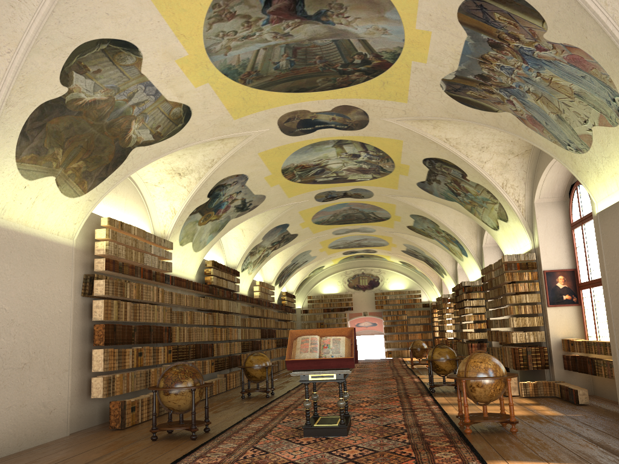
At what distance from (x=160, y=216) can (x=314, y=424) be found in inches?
351

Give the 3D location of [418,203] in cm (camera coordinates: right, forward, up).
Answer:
(446, 2193, 159)

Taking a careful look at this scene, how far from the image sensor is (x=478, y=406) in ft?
42.0

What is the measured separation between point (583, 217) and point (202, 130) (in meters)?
9.87

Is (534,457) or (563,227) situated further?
(563,227)

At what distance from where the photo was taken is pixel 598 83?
8415 mm

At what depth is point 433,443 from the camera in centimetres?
873

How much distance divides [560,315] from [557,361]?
4.00ft

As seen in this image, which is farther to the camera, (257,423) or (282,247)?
(282,247)

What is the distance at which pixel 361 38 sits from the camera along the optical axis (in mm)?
10257

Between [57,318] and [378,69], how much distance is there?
8539mm

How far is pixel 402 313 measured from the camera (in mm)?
39325

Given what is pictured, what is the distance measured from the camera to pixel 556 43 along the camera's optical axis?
8.34m

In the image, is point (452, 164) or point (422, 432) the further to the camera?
point (452, 164)

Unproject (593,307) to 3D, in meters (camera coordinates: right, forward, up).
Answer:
(7.11, 13.43, -1.62)

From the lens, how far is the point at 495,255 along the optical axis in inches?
889

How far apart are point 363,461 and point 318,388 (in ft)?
37.2

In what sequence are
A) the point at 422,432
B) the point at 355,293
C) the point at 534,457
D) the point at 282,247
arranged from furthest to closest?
the point at 355,293 → the point at 282,247 → the point at 422,432 → the point at 534,457

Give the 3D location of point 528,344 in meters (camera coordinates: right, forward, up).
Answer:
(6.64, 16.29, -3.08)

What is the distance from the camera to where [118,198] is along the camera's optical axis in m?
14.4

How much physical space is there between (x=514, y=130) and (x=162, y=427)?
31.2 feet

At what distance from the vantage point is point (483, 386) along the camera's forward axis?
956cm

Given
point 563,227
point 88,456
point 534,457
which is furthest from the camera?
point 563,227
